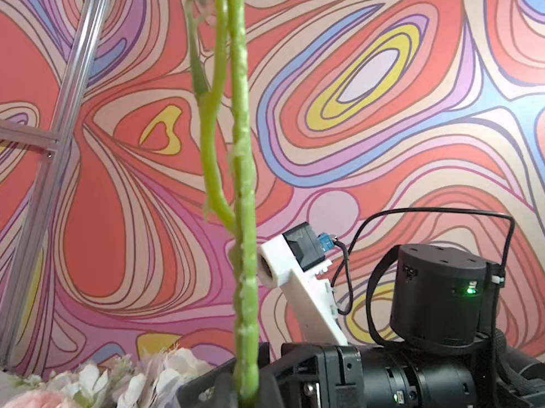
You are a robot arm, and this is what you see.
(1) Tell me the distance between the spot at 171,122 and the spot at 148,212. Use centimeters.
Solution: 17.8 cm
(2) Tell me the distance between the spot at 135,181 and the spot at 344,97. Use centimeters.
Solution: 43.7 cm
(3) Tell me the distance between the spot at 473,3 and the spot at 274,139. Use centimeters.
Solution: 39.5 cm
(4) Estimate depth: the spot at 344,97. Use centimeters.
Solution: 67.5 cm
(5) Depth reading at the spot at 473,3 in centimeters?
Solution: 64.3 cm
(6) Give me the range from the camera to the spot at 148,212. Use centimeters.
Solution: 73.6 cm
